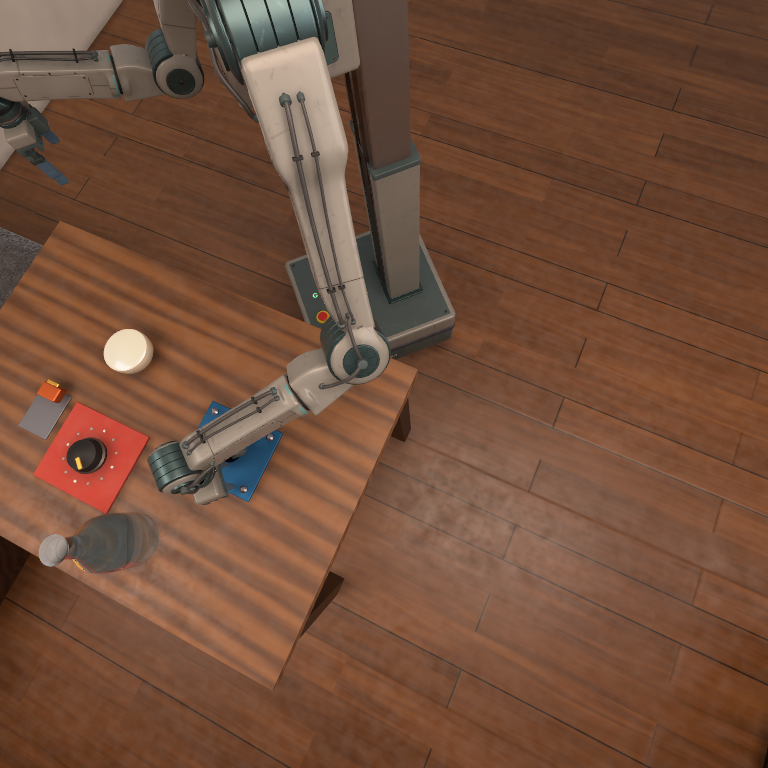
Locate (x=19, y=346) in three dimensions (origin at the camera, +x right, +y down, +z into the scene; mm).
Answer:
(-871, -90, 1104)

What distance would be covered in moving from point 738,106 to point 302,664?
2914 millimetres

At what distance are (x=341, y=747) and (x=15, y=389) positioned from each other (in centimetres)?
147.9

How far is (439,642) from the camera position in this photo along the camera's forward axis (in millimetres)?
1603

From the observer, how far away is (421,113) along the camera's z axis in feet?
7.06

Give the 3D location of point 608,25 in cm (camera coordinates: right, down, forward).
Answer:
(107.0, -170.8, 220.0)

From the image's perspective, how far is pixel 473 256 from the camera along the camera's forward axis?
1.95 meters

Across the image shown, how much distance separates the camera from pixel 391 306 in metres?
1.64

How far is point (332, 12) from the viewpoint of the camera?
0.60 m

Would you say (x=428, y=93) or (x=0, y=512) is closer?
(x=0, y=512)

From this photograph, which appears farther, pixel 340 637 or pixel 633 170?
pixel 633 170

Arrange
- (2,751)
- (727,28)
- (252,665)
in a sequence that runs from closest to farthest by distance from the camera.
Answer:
(252,665) → (2,751) → (727,28)

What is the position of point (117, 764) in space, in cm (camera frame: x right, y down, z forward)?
(-91.3, 130.3, 158.1)

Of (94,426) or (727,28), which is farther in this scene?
(727,28)

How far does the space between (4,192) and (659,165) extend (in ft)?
9.89

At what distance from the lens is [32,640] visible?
5.577 ft

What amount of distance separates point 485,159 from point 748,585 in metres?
1.93

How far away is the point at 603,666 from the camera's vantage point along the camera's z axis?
1.55 metres

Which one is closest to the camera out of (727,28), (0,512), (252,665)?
(252,665)

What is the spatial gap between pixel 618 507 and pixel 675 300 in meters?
0.86

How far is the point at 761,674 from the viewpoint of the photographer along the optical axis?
1.51 m

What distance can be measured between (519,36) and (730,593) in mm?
2529

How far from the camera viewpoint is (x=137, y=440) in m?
1.02
